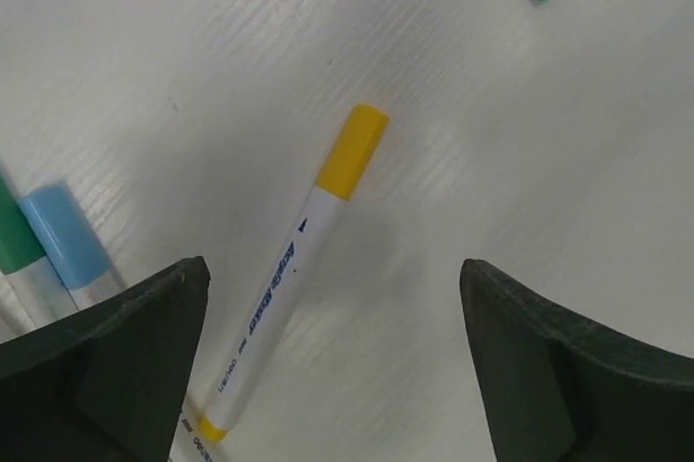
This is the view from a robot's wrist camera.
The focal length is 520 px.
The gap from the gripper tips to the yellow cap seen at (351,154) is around 3.7cm.
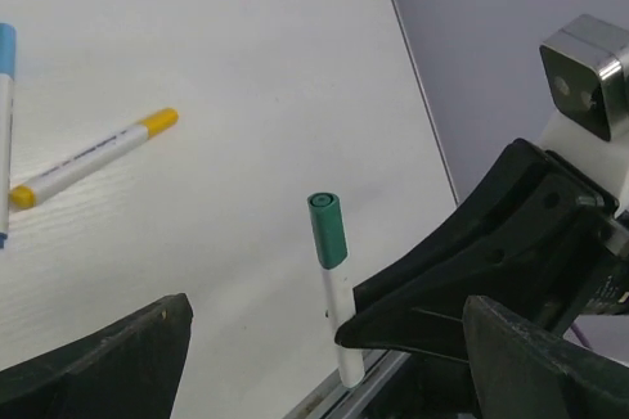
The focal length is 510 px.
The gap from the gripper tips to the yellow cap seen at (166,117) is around 24.5cm.
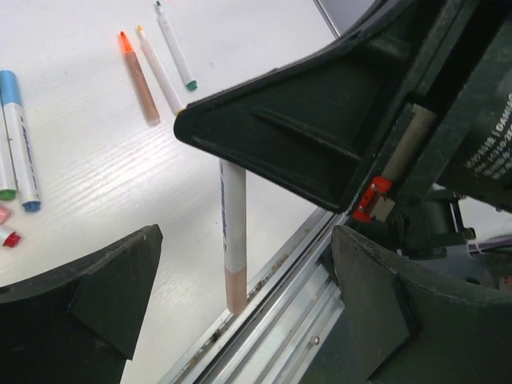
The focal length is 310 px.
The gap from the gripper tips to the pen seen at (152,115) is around 23.3cm.
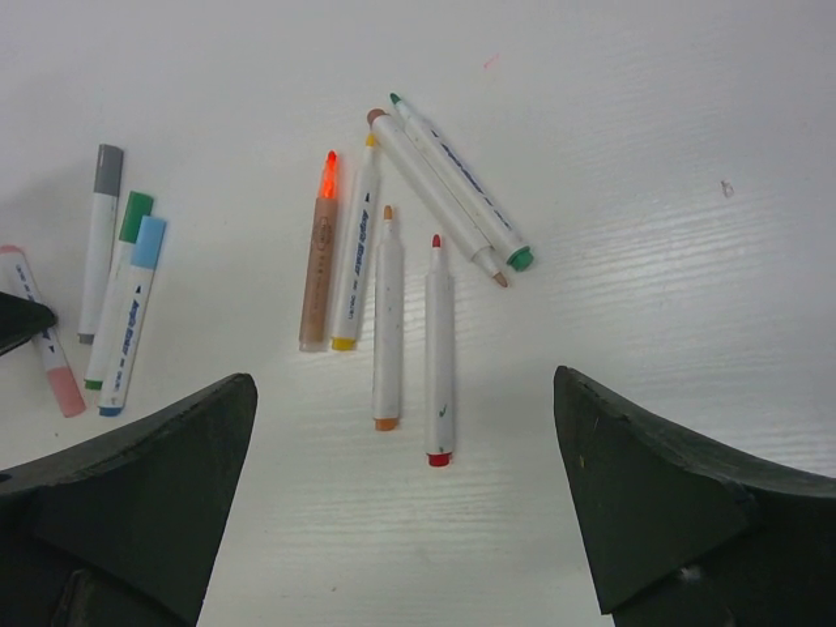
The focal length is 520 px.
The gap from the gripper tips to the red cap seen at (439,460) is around 11.3cm.
